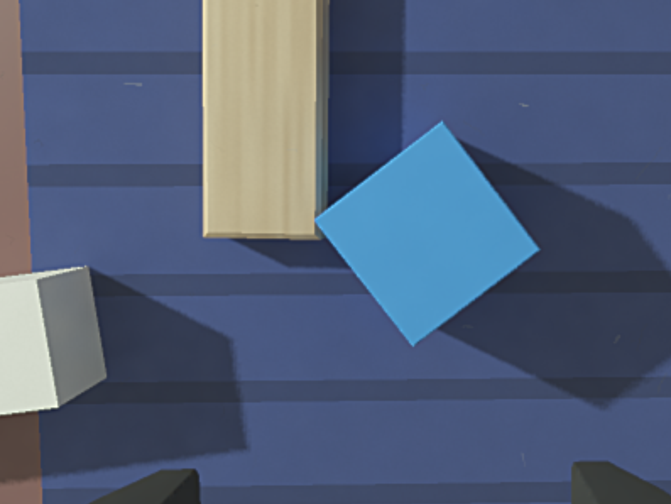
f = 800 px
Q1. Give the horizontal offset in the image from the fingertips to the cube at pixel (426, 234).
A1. Right 0.7 cm.

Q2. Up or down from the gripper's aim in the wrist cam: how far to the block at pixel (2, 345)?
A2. Up 1.8 cm.

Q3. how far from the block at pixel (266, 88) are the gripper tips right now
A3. 11.2 cm.

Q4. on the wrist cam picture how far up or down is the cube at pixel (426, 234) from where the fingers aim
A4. Up 4.5 cm.

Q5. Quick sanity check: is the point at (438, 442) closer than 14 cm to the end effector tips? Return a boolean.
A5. True

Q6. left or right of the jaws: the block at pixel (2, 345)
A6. Left.

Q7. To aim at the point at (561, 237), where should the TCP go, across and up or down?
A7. Right 4.5 cm and up 4.1 cm.

